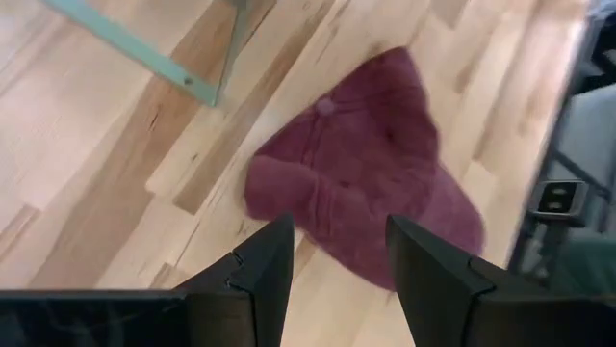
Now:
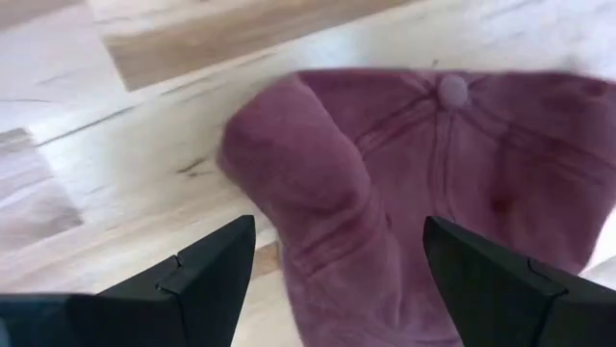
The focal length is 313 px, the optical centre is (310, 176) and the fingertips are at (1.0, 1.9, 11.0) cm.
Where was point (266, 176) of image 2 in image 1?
[274, 203]
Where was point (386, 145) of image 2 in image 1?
[316, 152]
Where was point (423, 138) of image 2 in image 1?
[330, 136]
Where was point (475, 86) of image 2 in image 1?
[333, 97]
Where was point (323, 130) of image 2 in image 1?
[283, 169]
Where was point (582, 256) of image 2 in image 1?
[433, 133]
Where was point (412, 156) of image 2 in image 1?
[332, 147]
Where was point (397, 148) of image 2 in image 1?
[323, 150]
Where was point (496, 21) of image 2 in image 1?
[321, 60]
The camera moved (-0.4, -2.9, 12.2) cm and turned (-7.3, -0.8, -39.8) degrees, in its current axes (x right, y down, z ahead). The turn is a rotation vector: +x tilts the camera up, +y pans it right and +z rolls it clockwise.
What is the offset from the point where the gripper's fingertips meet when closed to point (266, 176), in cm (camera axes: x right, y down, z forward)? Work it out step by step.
Match in image 1: (274, 203)
Lens distortion: small
Corrected for the turn = (274, 203) rotated by (7.3, 0.8, 39.8) degrees = (282, 138)
Shift in y = 138 − 176 = -38 px
Pixels from centre = 138 − 176 = -38 px
Depth = (focal length × move down − pixels from centre × move ahead) ÷ shift = (313 × (-2.9) − (-38) × 12.2) ÷ (-38) = (-907.7 − (-463.6)) ÷ (-38) = -444.1 ÷ (-38) = 11.7 cm
Right of the camera = (x − centre x) × depth ÷ focal length = (266 − 310) × 11.7 ÷ 313 = -1.6 cm
Down from the camera = (y − centre y) × depth ÷ focal length = (176 − 176) × 11.7 ÷ 313 = 0.0 cm
From the fingertips = (right, down, depth) − fingertips = (-1.6, 0.0, 11.7) − (1.0, 1.9, 11.0) = (-2.6, -1.9, 0.7) cm
Between the fingers? maybe
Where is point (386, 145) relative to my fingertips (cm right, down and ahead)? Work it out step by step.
Match in image 1: (316, 152)
Lens distortion: small
Corrected for the turn = (316, 152) rotated by (7.3, 0.8, 39.8) degrees = (348, 126)
Shift in x = 348 − 386 = -38 px
Pixels from centre = 348 − 310 = 38 px
Depth = (focal length × move right − pixels from centre × move ahead) ÷ shift = (313 × (-0.4) − 38 × 12.2) ÷ (-38) = (-125.2 − 463.6) ÷ (-38) = -588.8 ÷ (-38) = 15.5 cm
Right of the camera = (x − centre x) × depth ÷ focal length = (386 − 310) × 15.5 ÷ 313 = 3.8 cm
Down from the camera = (y − centre y) × depth ÷ focal length = (145 − 176) × 15.5 ÷ 313 = -1.5 cm
From the fingertips = (right, down, depth) − fingertips = (3.8, -1.5, 15.5) − (1.0, 1.9, 11.0) = (2.8, -3.4, 4.5) cm
Between the fingers? no
